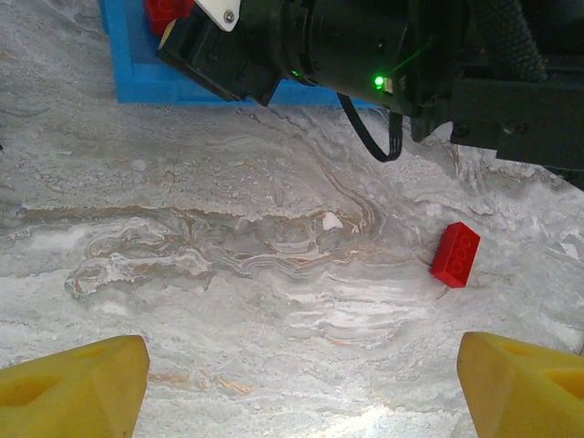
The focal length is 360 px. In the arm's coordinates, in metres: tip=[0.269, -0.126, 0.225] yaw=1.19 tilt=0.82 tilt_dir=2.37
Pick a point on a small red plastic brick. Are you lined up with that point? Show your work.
Small red plastic brick: at (459, 245)
Going straight down, the gripper lands at: (200, 335)
Error right in the image ≈ 0.258 m
Error up in the image ≈ 0.090 m
Image right, in the arm's axes = (cos(yaw), sin(yaw)) = (cos(1.19), sin(1.19)) = (0.372, 0.928)
Image up, in the arm's axes = (-sin(yaw), cos(yaw)) = (-0.928, 0.372)
Move = error right × image right + error up × image up = 0.258 × (0.372, 0.928) + 0.090 × (-0.928, 0.372) = (0.012, 0.273) m
Goal = tip + move = (0.269, -0.126) + (0.012, 0.273) = (0.281, 0.147) m
Distance to move = √(0.012² + 0.273²) = 0.273 m
Lined up (within 0.02 m)? 0.273 ≥ 0.02, so no
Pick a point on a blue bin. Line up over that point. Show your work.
Blue bin: at (144, 81)
Going straight down, the gripper lands at: (200, 335)
Error right in the image ≈ -0.061 m
Error up in the image ≈ 0.175 m
Image right, in the arm's axes = (cos(yaw), sin(yaw)) = (cos(1.19), sin(1.19)) = (0.372, 0.928)
Image up, in the arm's axes = (-sin(yaw), cos(yaw)) = (-0.928, 0.372)
Move = error right × image right + error up × image up = -0.061 × (0.372, 0.928) + 0.175 × (-0.928, 0.372) = (-0.185, 0.008) m
Goal = tip + move = (0.269, -0.126) + (-0.185, 0.008) = (0.084, -0.118) m
Distance to move = √((-0.185)² + 0.008²) = 0.185 m
Lined up to begin with (within 0.02 m)? 0.185 ≥ 0.02, so no
